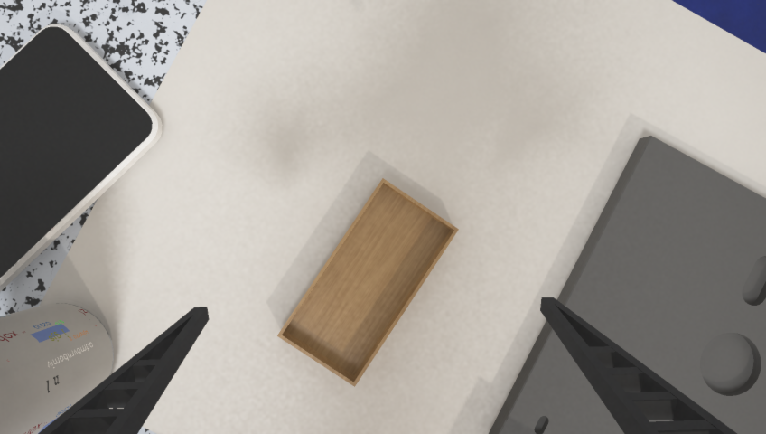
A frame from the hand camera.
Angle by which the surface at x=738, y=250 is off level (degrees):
0
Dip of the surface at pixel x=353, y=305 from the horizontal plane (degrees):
0
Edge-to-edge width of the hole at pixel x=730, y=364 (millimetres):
32
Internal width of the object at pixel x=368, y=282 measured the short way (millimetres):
42
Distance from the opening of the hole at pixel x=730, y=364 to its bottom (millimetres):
5
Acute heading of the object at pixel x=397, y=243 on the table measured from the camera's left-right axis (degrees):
56
